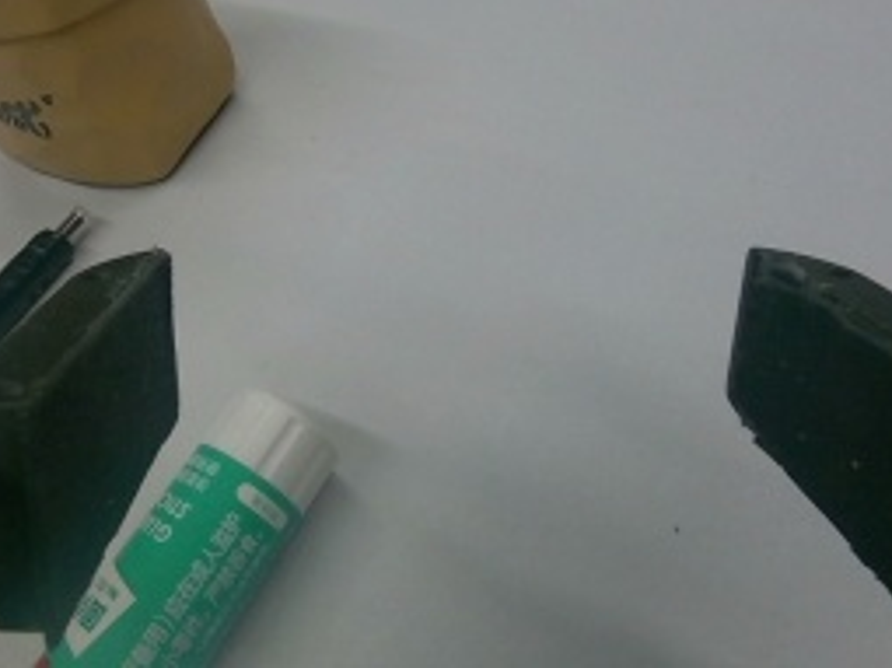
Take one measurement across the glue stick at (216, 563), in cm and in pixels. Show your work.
True size: about 2.4 cm
Endpoints: (147, 520), (256, 589)
Size in pixels = sqrt((256 - 147)^2 + (589 - 520)^2) = 129 px
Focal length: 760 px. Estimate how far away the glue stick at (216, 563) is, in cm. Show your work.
Depth = focal length * true size / size in pixels = 760 * 2.4 / 129 = 14.1 cm
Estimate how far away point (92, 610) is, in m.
0.129
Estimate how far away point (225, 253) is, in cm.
20.8
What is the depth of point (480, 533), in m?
0.150
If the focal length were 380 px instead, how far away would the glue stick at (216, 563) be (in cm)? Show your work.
Depth = focal length * true size / size in pixels = 380 * 2.4 / 129 = 7.1 cm
